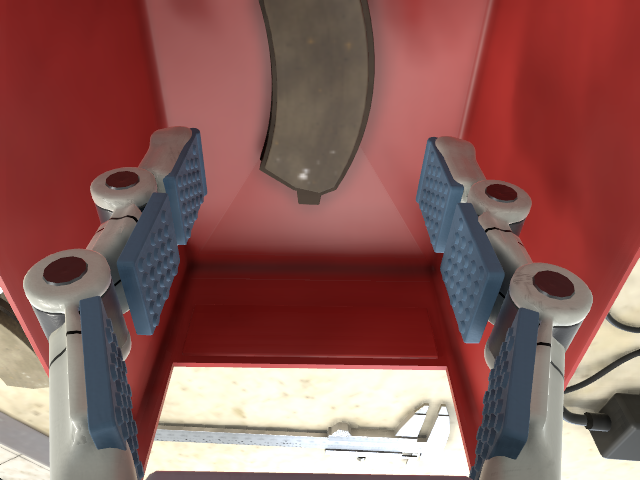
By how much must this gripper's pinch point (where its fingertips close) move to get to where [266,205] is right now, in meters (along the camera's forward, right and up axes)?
(0.109, -0.025, 0.003)

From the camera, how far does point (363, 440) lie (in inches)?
15.06

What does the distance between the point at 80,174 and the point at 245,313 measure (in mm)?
119

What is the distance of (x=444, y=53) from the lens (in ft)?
0.66

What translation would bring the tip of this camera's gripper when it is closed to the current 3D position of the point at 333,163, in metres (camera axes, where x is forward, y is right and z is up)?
(0.078, 0.008, 0.020)

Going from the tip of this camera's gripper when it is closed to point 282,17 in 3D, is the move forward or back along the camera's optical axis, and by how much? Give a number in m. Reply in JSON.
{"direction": "forward", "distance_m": 0.040}

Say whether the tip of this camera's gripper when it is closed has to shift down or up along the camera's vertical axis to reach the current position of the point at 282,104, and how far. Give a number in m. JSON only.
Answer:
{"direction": "up", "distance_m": 0.041}

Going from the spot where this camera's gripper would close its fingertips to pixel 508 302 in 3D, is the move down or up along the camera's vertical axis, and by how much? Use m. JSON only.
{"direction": "down", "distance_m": 0.027}

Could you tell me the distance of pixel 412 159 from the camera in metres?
0.23

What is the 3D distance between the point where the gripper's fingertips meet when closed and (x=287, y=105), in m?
0.07

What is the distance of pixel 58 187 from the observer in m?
0.14

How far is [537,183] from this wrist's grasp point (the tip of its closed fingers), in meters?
0.07

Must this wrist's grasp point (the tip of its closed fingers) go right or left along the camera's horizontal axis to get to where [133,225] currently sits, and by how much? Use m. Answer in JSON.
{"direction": "left", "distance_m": 0.039}

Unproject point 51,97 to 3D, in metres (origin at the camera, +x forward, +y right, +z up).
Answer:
(0.132, -0.072, 0.038)

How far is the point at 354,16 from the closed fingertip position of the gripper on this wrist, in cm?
8.0

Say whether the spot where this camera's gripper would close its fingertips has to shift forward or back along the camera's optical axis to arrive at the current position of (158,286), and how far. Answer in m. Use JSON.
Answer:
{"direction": "back", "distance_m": 0.029}

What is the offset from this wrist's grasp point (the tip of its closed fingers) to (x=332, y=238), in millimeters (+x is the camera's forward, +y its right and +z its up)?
(123, 9, -13)

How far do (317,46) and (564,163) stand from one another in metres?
0.10

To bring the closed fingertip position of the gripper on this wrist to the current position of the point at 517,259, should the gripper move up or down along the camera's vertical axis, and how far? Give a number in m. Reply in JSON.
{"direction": "down", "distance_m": 0.018}

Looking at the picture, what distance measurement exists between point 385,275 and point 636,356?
190mm
